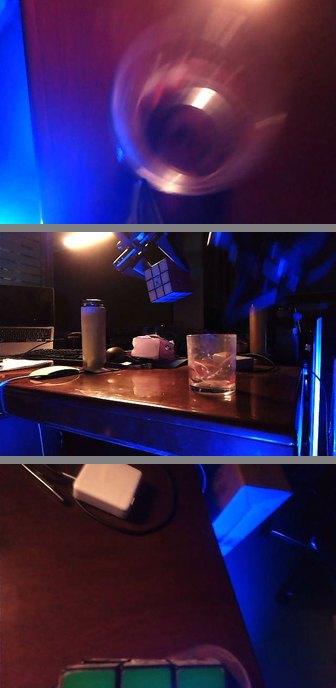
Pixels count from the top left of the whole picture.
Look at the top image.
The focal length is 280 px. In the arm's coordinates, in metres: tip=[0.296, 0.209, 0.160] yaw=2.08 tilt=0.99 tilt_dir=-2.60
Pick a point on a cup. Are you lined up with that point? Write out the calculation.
Cup: pixel (187, 132)
Where the gripper would land if lowered vertically: (160, 195)
Error right in the image: about 0.019 m
Error up in the image: about 0.044 m
Image right, in the arm's axes = (cos(yaw), sin(yaw)) = (cos(2.08), sin(2.08)) = (-0.487, 0.873)
Image up, in the arm's axes = (-sin(yaw), cos(yaw)) = (-0.873, -0.487)
Move = error right * image right + error up * image up = 0.019 * (-0.487, 0.873) + 0.044 * (-0.873, -0.487) = (-0.048, -0.005) m
Goal = tip + move = (0.296, 0.209) + (-0.048, -0.005) = (0.248, 0.204) m
Length of the move = sqrt((-0.048)^2 + (-0.005)^2) = 0.048 m
Lined up (within 0.02 m)? 0.048 >= 0.02, so no
